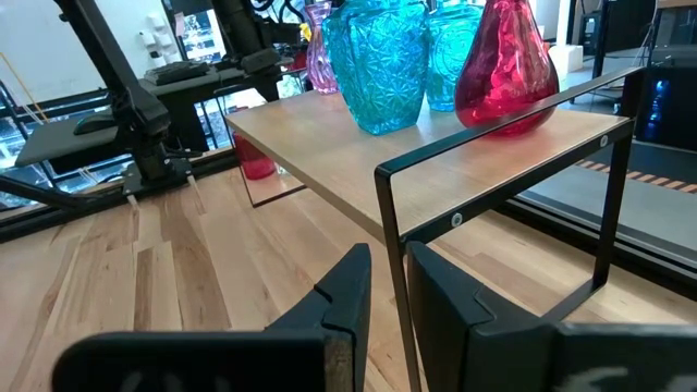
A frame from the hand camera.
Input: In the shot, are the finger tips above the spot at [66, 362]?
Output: Yes.
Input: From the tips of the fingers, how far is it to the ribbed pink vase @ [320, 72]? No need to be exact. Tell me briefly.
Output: roughly 41 centimetres
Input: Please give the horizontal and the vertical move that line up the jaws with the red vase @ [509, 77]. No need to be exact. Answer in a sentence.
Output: Translate 9 centimetres right and 5 centimetres up.
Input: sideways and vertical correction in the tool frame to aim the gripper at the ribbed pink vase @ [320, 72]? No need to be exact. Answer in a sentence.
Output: Move 6 centimetres left and 4 centimetres up.
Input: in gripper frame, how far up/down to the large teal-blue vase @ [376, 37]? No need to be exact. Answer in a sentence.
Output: It's 7 centimetres up.
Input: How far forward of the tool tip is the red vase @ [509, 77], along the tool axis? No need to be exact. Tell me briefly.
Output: 14 centimetres in the pointing direction.
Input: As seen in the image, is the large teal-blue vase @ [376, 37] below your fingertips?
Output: No.
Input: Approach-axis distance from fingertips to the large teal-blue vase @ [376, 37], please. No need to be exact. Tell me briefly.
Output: Approx. 19 centimetres.
